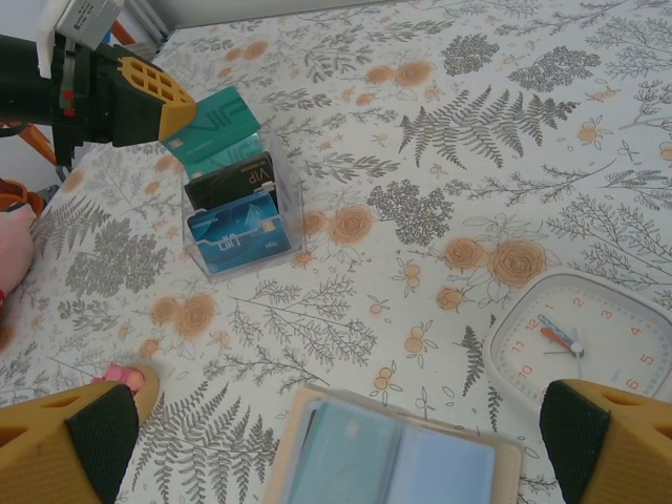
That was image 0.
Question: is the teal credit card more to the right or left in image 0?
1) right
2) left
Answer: 2)

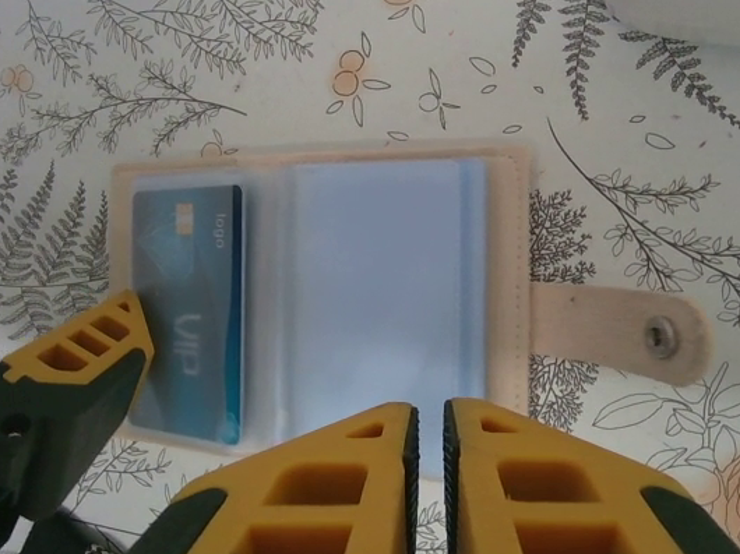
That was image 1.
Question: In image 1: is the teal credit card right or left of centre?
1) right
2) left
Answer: 2)

